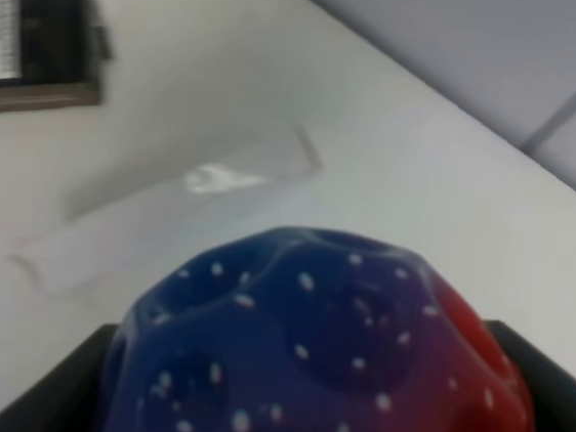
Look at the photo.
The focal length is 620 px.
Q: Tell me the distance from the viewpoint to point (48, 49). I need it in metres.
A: 0.387
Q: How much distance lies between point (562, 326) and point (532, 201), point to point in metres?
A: 0.076
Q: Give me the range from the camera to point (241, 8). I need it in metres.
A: 0.418
